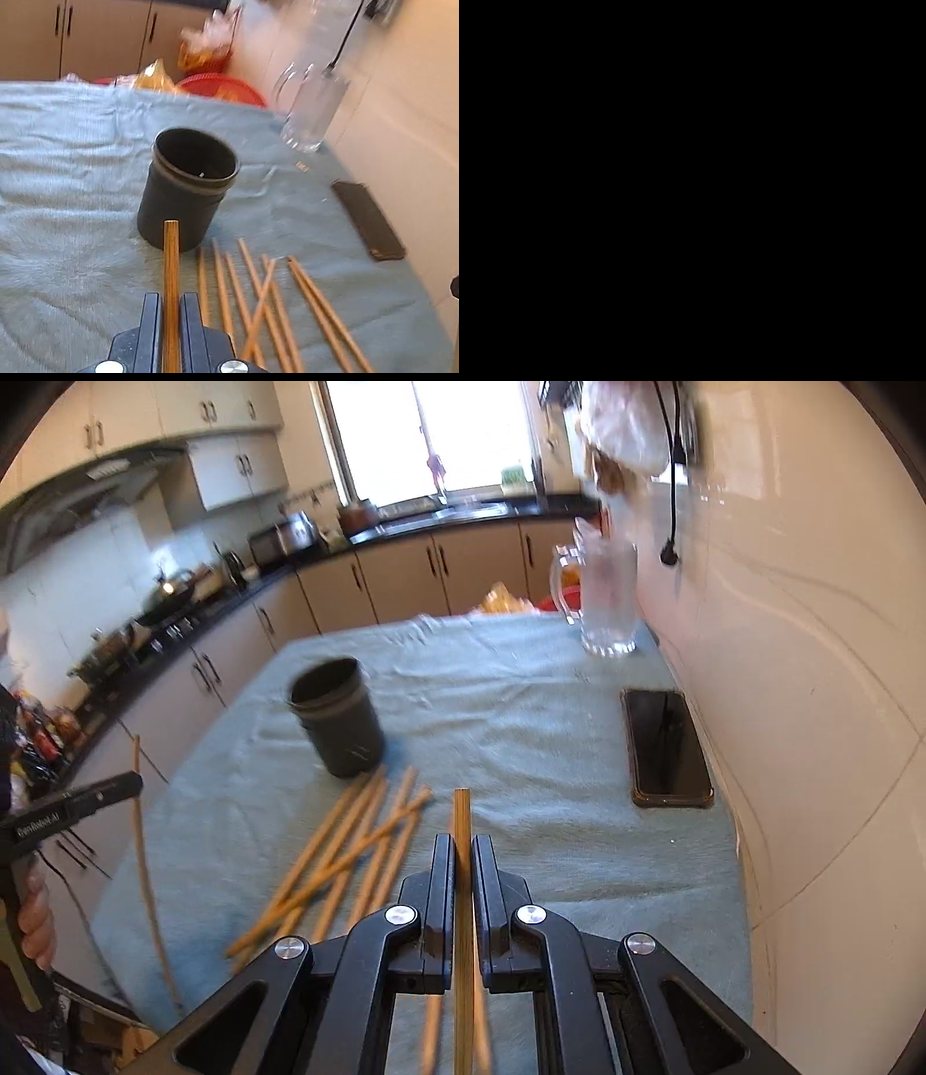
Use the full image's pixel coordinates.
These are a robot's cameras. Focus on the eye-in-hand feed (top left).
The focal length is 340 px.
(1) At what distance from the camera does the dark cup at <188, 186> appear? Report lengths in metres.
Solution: 0.282
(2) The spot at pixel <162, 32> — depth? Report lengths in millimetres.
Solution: 1391
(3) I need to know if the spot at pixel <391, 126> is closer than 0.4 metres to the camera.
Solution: No
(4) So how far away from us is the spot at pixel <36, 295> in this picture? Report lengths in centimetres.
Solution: 24.2
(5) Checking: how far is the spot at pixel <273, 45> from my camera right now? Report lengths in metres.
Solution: 1.077
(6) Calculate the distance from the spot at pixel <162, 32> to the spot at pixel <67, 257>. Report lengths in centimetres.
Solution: 135.4
